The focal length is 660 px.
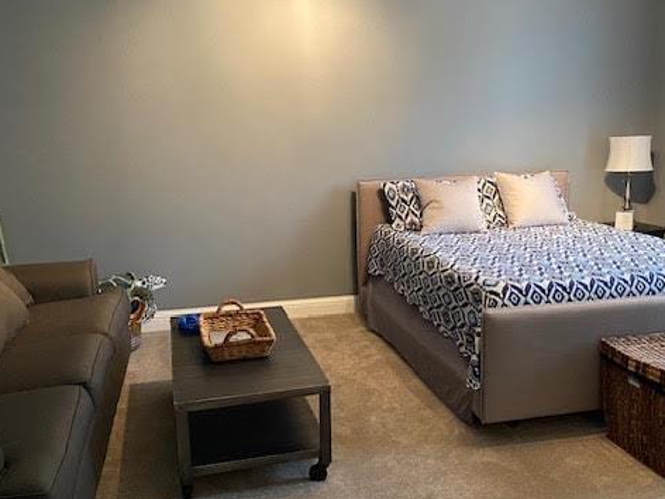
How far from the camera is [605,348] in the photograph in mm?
2734

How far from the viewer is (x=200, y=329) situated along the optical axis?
295 centimetres

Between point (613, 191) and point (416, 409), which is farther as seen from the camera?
point (613, 191)

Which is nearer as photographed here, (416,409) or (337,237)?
(416,409)

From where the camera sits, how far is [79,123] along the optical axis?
4.16m

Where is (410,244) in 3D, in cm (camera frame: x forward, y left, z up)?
(381, -45, 3)

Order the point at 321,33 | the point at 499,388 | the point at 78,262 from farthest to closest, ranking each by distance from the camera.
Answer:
the point at 321,33 > the point at 78,262 > the point at 499,388

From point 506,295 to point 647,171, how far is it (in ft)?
8.85

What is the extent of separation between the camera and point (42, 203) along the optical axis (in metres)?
4.18

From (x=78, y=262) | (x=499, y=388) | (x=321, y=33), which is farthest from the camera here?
(x=321, y=33)

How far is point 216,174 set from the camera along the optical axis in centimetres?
438

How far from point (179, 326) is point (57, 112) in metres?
1.84

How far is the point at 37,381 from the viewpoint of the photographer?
235 cm

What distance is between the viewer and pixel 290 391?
238cm

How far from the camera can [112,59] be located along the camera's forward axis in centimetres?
413

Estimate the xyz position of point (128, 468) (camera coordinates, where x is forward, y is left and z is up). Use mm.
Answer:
(2667, 814, -877)

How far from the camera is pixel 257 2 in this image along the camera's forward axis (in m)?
4.26

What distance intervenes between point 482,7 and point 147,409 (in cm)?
341

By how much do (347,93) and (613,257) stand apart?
6.85 ft

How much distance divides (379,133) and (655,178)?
7.23ft

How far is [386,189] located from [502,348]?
1892mm

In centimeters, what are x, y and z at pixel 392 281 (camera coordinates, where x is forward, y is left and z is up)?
(401, -36, -19)

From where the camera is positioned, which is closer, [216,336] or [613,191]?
[216,336]
